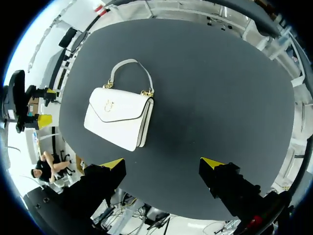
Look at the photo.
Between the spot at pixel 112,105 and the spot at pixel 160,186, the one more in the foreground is the spot at pixel 112,105.
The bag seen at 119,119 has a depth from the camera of 22.4 cm.
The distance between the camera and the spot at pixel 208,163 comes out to 8.9 cm.
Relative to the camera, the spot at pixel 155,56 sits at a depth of 27.0 cm.
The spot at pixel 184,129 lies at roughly 25.6 cm from the camera.
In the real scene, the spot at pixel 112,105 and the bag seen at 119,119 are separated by 4.2 cm, point to point.
